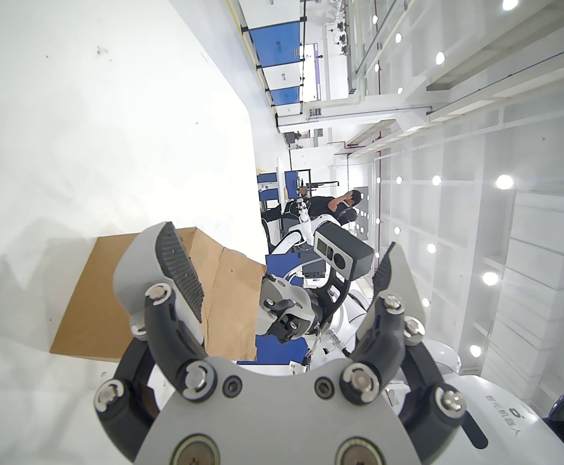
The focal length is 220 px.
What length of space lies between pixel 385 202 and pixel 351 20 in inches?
187.75

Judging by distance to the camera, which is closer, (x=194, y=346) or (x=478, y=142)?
(x=194, y=346)

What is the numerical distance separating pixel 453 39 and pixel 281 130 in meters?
3.939

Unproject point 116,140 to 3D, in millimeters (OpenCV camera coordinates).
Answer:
(-142, -79, 178)

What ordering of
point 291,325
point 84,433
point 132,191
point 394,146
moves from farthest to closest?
point 394,146 > point 291,325 > point 132,191 > point 84,433

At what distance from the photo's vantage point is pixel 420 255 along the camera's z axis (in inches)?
212.17

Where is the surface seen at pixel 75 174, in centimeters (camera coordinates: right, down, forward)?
(-14.3, -4.0, 14.0)

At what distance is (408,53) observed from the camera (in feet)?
15.069

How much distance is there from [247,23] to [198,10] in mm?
1974

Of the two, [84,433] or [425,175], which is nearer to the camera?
[84,433]

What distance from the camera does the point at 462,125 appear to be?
4012mm

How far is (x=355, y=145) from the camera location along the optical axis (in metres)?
6.662

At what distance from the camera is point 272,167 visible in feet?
16.151

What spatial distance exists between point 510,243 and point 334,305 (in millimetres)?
4997

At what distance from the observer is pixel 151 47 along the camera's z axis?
228 mm

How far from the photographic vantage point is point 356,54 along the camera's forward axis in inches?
210.37

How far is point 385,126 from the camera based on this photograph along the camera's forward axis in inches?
244.34

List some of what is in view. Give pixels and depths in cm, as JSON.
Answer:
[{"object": "carton", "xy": [103, 298], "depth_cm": 12.8}]
